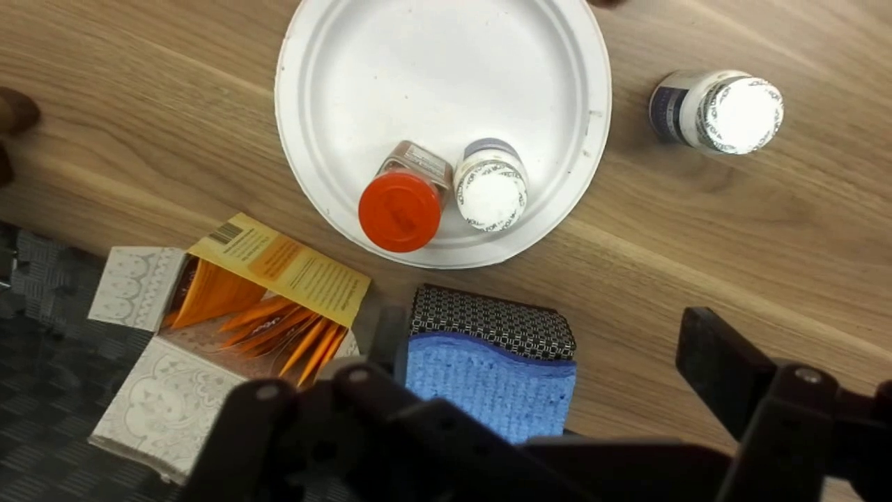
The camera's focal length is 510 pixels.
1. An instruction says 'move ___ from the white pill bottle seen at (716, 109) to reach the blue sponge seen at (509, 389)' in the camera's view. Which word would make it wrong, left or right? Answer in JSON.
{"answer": "right"}
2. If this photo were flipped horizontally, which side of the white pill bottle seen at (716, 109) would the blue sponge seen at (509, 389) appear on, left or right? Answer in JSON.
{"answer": "right"}
